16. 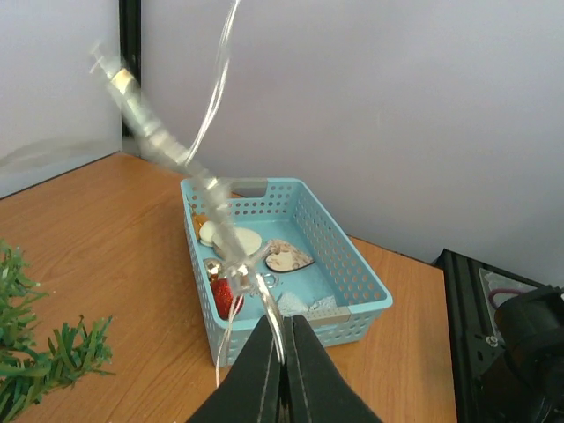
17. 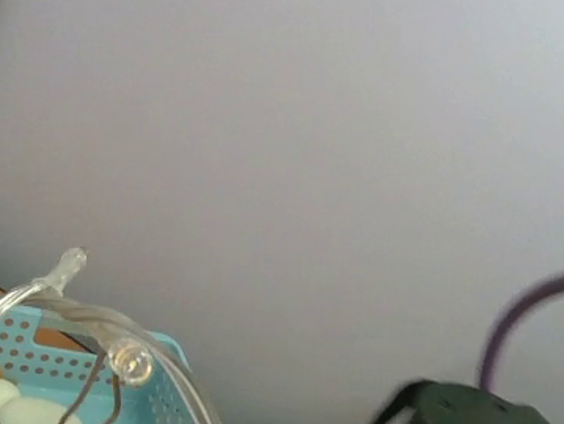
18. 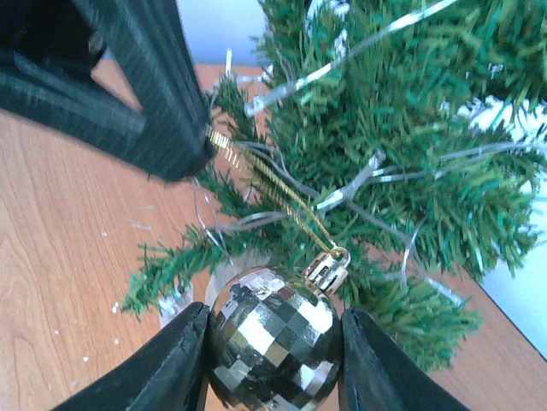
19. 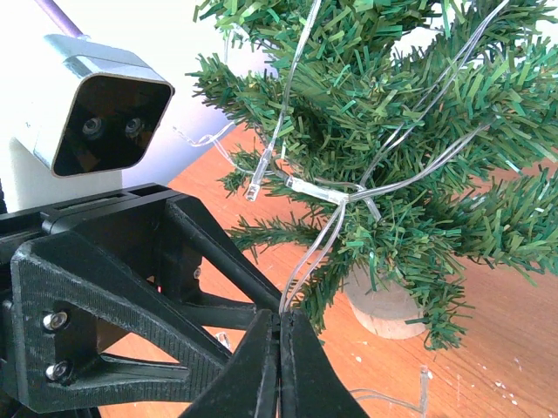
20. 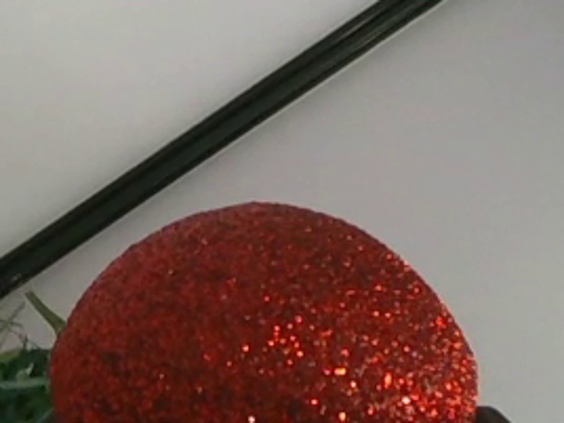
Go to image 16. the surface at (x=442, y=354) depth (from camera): 45.1 centimetres
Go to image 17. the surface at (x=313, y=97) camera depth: 64.7 centimetres
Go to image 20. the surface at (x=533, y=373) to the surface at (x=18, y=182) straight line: 52.9 centimetres
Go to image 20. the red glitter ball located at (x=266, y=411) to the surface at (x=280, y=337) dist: 0.7 centimetres
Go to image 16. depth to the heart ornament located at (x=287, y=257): 54.4 centimetres
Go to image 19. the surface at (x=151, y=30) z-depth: 63.0 centimetres
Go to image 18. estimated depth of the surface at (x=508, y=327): 48.7 centimetres
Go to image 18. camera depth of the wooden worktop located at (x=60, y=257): 34.2 centimetres
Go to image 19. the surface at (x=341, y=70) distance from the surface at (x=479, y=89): 6.0 centimetres
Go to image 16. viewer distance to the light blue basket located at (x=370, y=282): 43.1 centimetres
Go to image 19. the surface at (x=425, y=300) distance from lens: 15.8 centimetres
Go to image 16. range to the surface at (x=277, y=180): 59.3 centimetres
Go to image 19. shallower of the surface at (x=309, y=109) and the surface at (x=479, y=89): The surface at (x=479, y=89)
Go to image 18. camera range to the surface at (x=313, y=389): 7.7 centimetres
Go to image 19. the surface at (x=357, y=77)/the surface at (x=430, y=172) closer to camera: The surface at (x=357, y=77)
